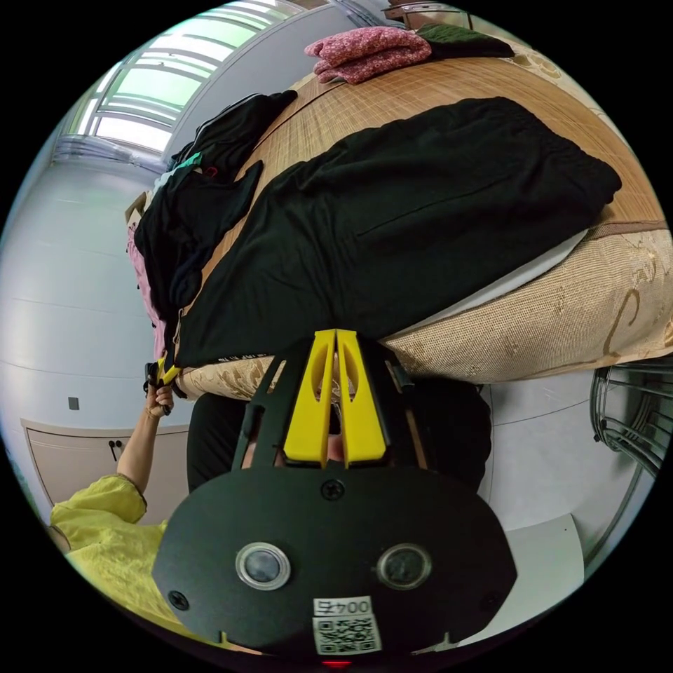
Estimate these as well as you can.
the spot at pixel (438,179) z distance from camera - 0.107 metres
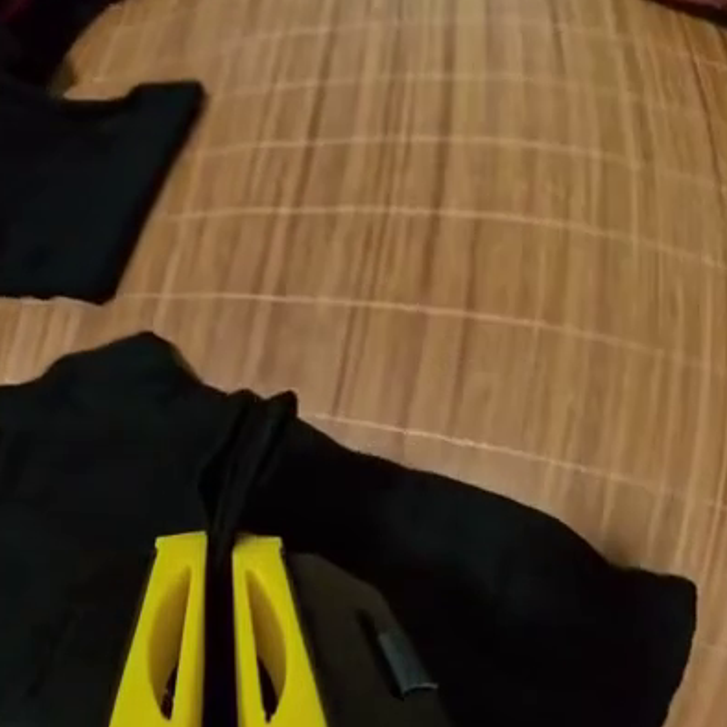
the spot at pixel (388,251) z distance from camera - 0.309 metres
